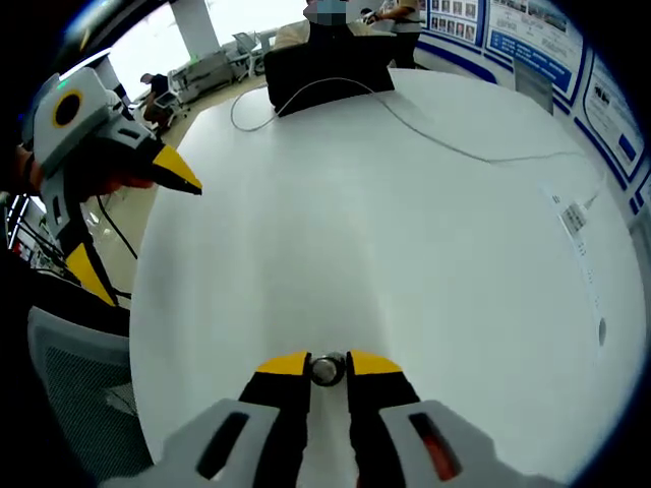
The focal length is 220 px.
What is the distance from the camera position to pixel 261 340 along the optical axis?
0.148 meters

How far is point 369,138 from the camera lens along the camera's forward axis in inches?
9.33

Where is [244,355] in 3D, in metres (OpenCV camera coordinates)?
(-0.066, 0.080, 0.143)

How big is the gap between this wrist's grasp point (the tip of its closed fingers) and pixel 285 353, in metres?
0.042

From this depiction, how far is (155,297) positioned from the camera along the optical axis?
17.2 centimetres

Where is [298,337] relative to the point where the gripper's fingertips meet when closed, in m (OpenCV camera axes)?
(-0.027, 0.000, 0.021)

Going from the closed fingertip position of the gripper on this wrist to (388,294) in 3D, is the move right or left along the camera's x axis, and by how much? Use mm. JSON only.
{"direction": "right", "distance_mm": 39}

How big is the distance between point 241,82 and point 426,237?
13.643 ft

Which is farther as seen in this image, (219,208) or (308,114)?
(308,114)

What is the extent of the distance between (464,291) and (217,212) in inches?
9.92

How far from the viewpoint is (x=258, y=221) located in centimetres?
19.7

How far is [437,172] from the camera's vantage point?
0.664 feet

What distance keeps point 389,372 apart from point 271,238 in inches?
5.82

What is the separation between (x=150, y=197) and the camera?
4.834ft

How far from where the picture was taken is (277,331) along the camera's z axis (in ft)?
0.490

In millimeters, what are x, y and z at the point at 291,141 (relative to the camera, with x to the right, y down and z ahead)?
(-50, -145, 251)

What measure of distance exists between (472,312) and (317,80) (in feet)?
1.221

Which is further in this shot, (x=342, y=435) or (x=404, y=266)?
(x=404, y=266)

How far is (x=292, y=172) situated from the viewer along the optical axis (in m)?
0.222

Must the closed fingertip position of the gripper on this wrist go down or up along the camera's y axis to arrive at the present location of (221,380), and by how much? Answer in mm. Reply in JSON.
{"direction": "down", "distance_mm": 42}

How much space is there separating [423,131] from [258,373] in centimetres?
31.2

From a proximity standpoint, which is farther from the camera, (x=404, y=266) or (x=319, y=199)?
(x=319, y=199)

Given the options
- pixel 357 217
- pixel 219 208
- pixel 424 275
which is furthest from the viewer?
pixel 219 208

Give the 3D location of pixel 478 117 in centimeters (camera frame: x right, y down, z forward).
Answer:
(26.9, -24.4, 25.9)

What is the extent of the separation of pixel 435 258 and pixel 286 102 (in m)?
0.316

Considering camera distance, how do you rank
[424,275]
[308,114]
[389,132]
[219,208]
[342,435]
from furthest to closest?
[308,114]
[389,132]
[219,208]
[424,275]
[342,435]

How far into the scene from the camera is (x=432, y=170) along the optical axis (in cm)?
20.4
